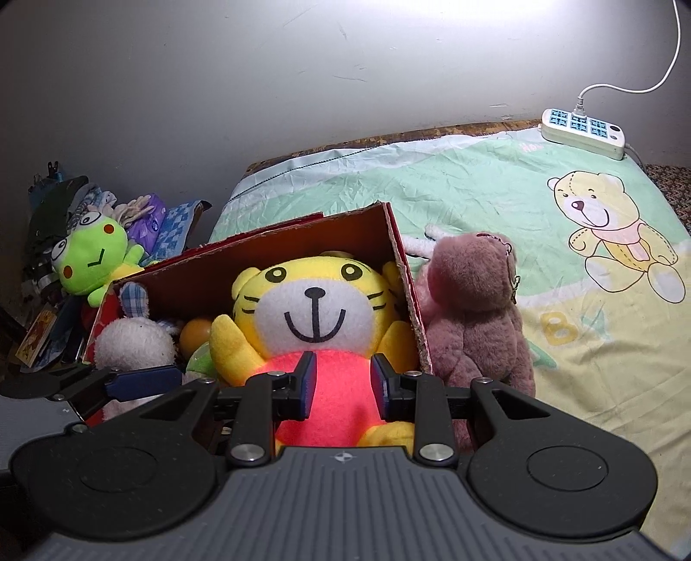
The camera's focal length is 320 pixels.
distance from camera to the spot at (172, 223)?

approximately 605 mm

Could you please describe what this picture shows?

A black gripper is in front of an open box of soft toys, with more plush toys beside it and a bed with a patterned sheet behind.

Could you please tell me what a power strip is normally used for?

It is normally used to plug several electrical devices into one power supply.

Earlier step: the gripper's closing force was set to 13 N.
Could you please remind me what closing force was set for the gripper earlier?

It was 13 N.

How long would a straight line from the red cardboard box at (277, 246) to the spot at (276, 487) be?

approximately 229 mm

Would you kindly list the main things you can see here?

I can see a black gripper, an open box, several plush toys, a patterned bed sheet, a power strip and a white cable.

